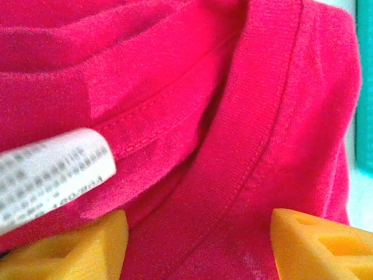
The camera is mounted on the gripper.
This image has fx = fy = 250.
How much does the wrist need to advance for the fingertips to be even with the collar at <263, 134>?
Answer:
12 mm
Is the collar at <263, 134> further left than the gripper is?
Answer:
Nope
